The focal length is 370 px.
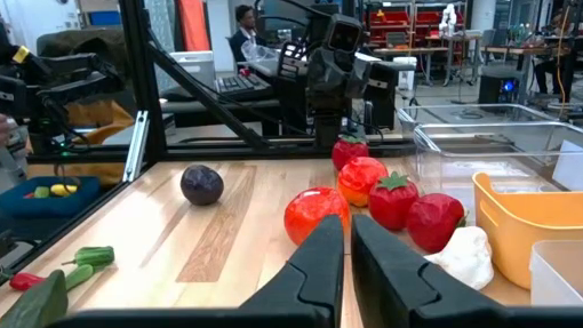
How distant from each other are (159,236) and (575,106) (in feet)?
15.244

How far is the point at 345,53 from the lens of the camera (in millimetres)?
582

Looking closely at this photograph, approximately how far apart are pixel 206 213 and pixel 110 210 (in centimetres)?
15.3

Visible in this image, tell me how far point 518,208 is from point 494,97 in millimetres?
4162

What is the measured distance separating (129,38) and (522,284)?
745 millimetres

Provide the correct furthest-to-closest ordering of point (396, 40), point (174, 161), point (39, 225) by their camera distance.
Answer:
point (396, 40)
point (39, 225)
point (174, 161)

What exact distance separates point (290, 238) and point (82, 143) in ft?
2.215

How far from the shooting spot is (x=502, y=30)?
426.8 cm

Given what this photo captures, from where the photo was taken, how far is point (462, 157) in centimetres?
47.7

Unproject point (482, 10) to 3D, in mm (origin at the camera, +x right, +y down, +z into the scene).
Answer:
(2404, -1922, 4521)

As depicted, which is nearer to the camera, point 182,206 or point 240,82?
point 182,206

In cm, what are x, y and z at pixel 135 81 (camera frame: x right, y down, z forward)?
(-30.5, -16.2, 74.9)

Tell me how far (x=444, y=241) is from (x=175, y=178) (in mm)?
491

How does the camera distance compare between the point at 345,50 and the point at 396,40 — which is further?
the point at 396,40

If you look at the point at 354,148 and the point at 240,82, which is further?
the point at 240,82

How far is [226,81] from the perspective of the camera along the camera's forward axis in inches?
45.38

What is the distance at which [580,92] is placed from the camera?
393.5 centimetres

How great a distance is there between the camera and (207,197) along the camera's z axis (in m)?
0.564

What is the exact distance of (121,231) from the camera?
510mm

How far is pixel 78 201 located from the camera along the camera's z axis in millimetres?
1272

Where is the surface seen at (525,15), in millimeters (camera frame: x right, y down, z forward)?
(2862, -1821, 4373)

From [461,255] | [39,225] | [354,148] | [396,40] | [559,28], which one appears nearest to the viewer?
[461,255]

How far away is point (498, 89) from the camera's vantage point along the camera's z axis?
3.957 meters
